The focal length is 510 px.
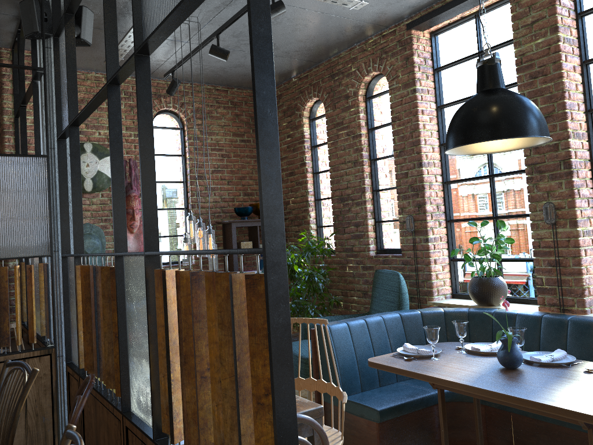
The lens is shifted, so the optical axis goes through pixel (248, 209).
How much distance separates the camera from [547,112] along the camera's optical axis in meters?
3.49

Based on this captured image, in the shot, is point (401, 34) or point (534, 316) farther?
point (401, 34)

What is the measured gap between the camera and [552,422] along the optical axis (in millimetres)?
2915

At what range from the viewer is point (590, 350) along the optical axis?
3101mm

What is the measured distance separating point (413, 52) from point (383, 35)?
42cm

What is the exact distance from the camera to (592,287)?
3.37 m

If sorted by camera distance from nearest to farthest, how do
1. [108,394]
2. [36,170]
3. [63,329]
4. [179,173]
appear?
1. [108,394]
2. [36,170]
3. [63,329]
4. [179,173]

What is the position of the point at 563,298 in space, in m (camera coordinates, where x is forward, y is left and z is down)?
(3.43, -2.12, 0.60)

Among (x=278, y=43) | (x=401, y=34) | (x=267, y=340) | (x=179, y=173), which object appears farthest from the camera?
(x=179, y=173)

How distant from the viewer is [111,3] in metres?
2.02

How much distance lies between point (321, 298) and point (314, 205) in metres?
1.13

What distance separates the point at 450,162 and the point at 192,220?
233 cm

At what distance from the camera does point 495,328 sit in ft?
11.9

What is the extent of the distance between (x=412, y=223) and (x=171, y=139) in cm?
290

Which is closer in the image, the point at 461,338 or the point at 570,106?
the point at 461,338

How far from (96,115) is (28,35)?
1.83m

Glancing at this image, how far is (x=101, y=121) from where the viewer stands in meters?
5.39

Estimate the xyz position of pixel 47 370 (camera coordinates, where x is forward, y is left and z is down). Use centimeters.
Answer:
(329, 129, 104)

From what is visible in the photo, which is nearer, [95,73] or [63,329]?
[63,329]

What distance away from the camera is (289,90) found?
6098 mm

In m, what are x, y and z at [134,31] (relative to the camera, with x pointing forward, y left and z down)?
(1.69, 0.38, -0.59)

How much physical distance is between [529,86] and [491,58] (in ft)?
3.51

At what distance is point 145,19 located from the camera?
1689mm
